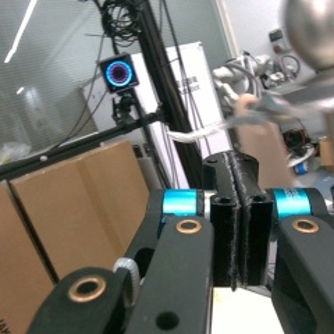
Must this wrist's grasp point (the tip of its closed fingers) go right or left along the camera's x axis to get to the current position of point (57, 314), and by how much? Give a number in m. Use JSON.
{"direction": "left", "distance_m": 0.038}

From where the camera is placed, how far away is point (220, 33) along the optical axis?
3421mm

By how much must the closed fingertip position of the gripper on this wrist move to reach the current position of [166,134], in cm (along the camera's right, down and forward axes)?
(-2.0, -16.6, 135.9)

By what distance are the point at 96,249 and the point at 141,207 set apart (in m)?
0.395

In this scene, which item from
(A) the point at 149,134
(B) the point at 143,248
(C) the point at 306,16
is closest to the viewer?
(B) the point at 143,248

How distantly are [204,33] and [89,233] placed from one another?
2489mm

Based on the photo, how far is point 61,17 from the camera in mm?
2713

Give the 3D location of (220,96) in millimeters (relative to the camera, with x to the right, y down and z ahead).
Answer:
(493, -642, 2721)

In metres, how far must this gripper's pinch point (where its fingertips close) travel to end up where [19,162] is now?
1.107

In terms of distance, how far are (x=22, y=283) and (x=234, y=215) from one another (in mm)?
1933

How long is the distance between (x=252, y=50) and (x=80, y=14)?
71.81 inches

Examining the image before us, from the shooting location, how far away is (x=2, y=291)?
5.496 ft

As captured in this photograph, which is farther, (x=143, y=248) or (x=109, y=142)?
(x=109, y=142)

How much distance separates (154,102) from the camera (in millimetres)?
1408

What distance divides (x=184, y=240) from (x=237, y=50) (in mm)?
3741

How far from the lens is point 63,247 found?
72.17 inches

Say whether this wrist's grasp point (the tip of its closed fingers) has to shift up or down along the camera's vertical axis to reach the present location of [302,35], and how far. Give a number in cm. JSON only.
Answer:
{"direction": "up", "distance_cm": 5.5}

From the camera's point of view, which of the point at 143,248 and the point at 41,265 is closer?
the point at 143,248

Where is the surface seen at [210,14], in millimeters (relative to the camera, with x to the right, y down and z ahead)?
(498, -1718, 3354)

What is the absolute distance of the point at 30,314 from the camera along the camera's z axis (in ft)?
5.735

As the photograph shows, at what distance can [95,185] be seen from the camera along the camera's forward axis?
194.7 cm

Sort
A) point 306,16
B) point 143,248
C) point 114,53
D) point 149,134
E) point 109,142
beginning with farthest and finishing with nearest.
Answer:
point 109,142
point 149,134
point 114,53
point 306,16
point 143,248

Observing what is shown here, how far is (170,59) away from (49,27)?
5.517ft

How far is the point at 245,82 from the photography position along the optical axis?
283.5 centimetres

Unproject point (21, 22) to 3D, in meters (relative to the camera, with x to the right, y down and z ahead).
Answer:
(-1.172, -1.170, 2.556)

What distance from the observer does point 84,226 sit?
1.896 m
